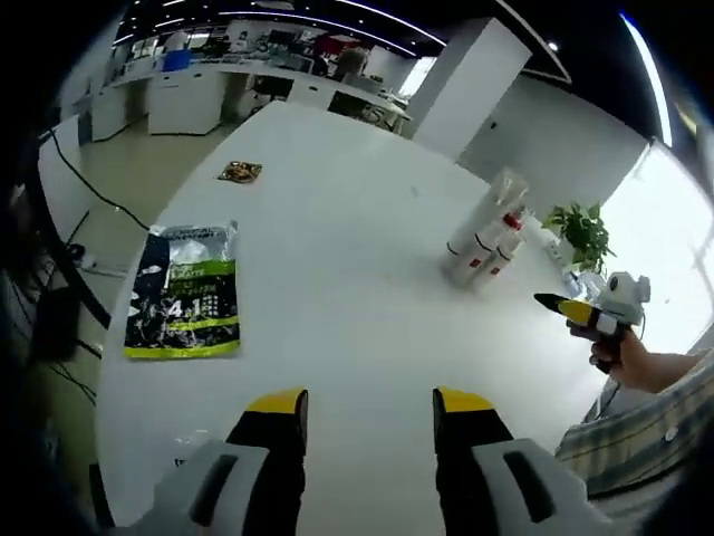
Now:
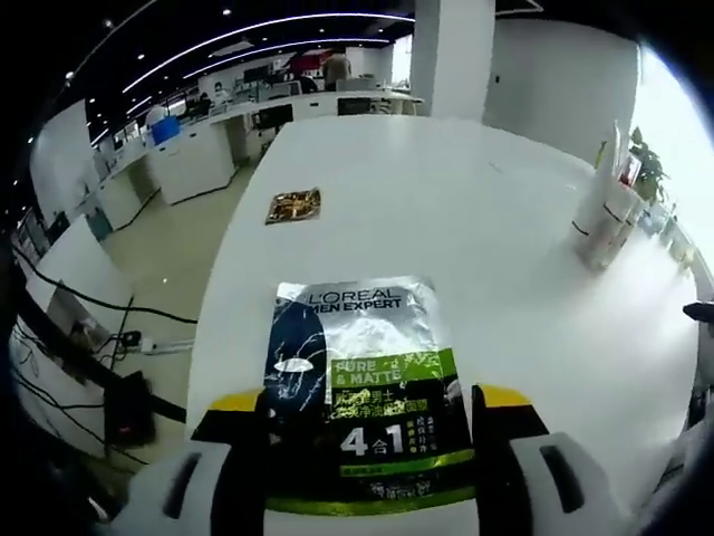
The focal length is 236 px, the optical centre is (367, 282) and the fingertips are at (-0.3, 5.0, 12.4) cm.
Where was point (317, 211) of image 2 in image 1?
[253, 180]
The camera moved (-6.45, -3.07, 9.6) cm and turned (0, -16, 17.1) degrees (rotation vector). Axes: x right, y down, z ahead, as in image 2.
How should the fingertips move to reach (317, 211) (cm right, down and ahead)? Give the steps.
Match in image 1: (253, 180)
Lens distortion: too large to triangulate
Estimated depth ≈ 25.0 cm
Right of the camera ≈ -5.6 cm
Down from the camera ≈ -7.8 cm
From the fingertips = (right, down, depth) - fingertips = (-5.6, -7.8, 25.0) - (-0.3, 5.0, 12.4) = (-5.3, -12.8, 12.6) cm
Between the fingers? no
